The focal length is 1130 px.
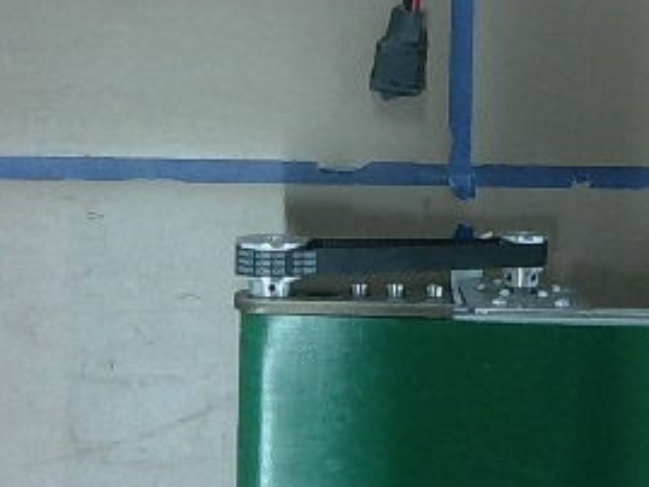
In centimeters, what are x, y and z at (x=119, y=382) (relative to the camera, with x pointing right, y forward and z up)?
(-8.9, 51.5, -6.1)

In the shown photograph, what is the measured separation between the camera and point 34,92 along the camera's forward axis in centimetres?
48.9

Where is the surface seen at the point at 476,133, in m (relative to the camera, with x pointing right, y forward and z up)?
(0.066, 0.484, 0.047)

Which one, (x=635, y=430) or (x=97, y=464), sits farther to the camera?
(x=97, y=464)

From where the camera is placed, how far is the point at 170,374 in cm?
51.3

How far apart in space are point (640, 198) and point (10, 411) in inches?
11.52

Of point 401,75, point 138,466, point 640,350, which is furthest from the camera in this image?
point 138,466

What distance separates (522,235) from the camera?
0.45 meters

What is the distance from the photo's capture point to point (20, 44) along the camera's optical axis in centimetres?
48.5

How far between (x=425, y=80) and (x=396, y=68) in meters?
0.02

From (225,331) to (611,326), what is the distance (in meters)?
0.18

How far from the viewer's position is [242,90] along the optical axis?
48.5 cm

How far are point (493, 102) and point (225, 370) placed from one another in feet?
0.55

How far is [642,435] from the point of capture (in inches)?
16.33

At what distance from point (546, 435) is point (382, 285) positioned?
85 millimetres

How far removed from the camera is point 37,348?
1.685ft

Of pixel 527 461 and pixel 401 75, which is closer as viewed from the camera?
pixel 527 461

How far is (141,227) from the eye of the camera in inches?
19.66

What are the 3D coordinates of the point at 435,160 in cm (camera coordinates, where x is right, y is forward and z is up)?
(4.8, 48.7, 3.6)

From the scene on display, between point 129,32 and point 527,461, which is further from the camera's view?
point 129,32

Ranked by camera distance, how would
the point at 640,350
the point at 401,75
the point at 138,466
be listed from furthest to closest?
the point at 138,466
the point at 401,75
the point at 640,350

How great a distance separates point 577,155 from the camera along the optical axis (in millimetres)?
483
